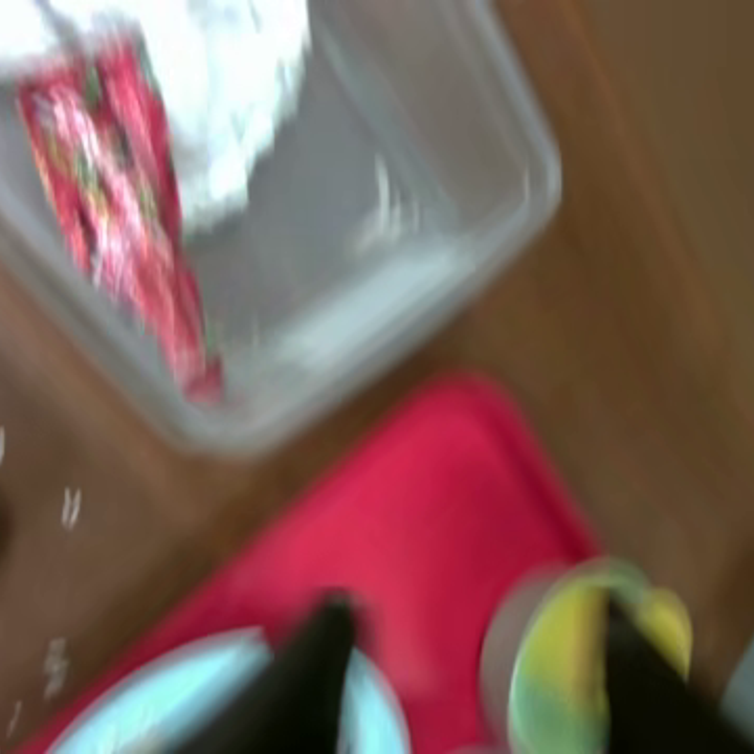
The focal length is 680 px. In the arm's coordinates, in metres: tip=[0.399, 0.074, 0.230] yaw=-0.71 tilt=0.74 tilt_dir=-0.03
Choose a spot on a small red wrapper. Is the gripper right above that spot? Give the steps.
Small red wrapper: pixel (91, 107)
Where the gripper would land: (150, 443)
Offset right in the image ~ -0.025 m
Offset up in the image ~ 0.132 m
Image right, in the arm's axes = (cos(yaw), sin(yaw)) = (cos(-0.71), sin(-0.71)) = (0.758, -0.652)
Image up, in the arm's axes = (-sin(yaw), cos(yaw)) = (0.652, 0.758)
Move = offset right * image right + offset up * image up = -0.025 * (0.758, -0.652) + 0.132 * (0.652, 0.758) = (0.067, 0.116) m
Target = tip + move = (0.399, 0.074) + (0.067, 0.116) = (0.466, 0.190) m
Length of the move = sqrt(0.067**2 + 0.116**2) = 0.134 m
Lined up (within 0.02 m)? 0.134 >= 0.02, so no
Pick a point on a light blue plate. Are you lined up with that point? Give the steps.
Light blue plate: pixel (170, 694)
Where the gripper would land: (150, 443)
Offset right in the image ~ 0.005 m
Offset up in the image ~ -0.107 m
Image right, in the arm's axes = (cos(yaw), sin(yaw)) = (cos(-0.71), sin(-0.71)) = (0.758, -0.652)
Image up, in the arm's axes = (-sin(yaw), cos(yaw)) = (0.652, 0.758)
Move = offset right * image right + offset up * image up = 0.005 * (0.758, -0.652) + (-0.107) * (0.652, 0.758) = (-0.066, -0.084) m
Target = tip + move = (0.399, 0.074) + (-0.066, -0.084) = (0.333, -0.010) m
Length of the move = sqrt((-0.066)**2 + (-0.084)**2) = 0.107 m
Lined up (within 0.02 m)? 0.107 >= 0.02, so no
